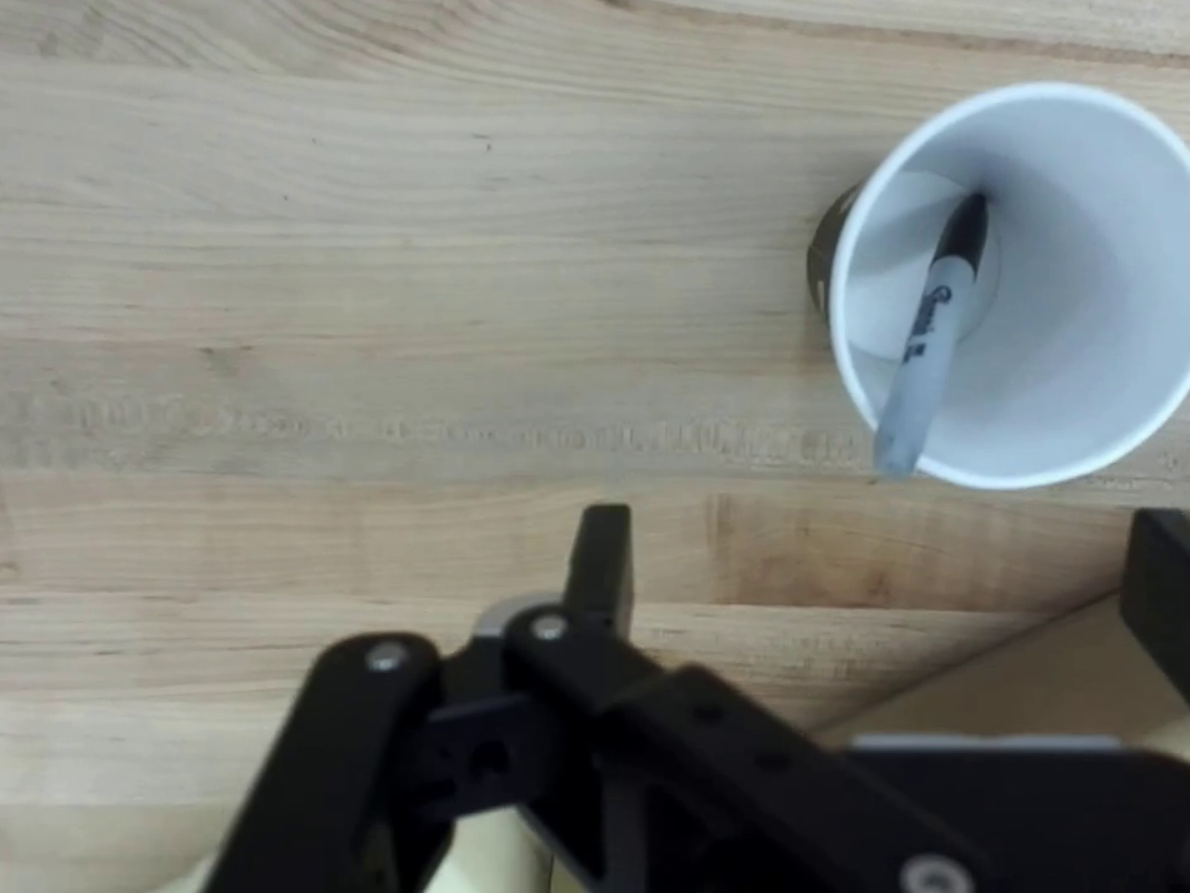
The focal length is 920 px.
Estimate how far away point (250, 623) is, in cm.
31.6
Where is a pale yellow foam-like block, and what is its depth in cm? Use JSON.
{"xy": [518, 859], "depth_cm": 32.4}
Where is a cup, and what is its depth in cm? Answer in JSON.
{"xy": [1084, 350], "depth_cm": 24.2}
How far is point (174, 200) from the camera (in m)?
0.28
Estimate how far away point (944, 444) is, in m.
0.22
